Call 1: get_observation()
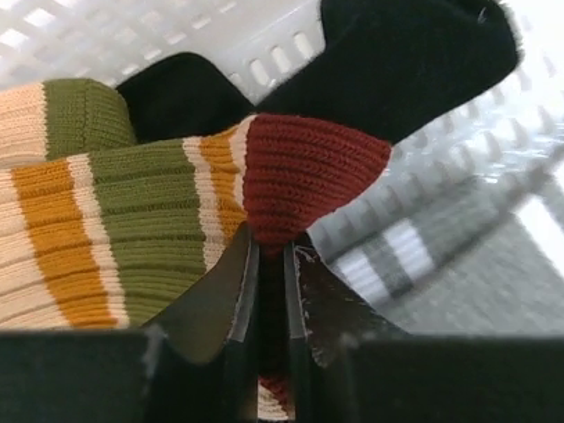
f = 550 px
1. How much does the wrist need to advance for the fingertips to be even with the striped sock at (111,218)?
1.5 cm.
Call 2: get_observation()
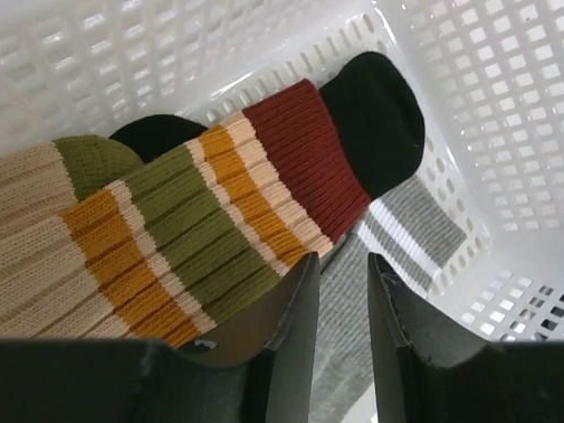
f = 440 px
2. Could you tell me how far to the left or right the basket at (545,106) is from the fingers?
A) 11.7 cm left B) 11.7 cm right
B)
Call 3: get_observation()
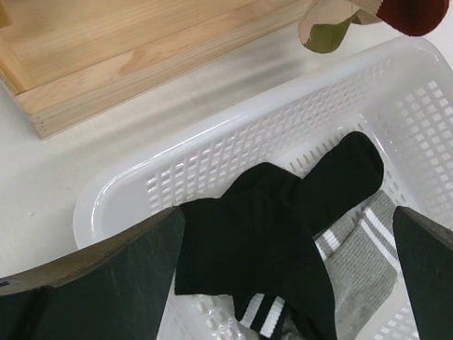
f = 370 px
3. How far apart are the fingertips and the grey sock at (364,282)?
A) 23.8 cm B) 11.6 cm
A)
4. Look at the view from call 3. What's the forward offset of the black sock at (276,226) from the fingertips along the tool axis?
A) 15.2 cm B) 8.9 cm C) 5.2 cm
B)
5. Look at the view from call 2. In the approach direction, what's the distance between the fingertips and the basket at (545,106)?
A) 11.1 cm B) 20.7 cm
A)
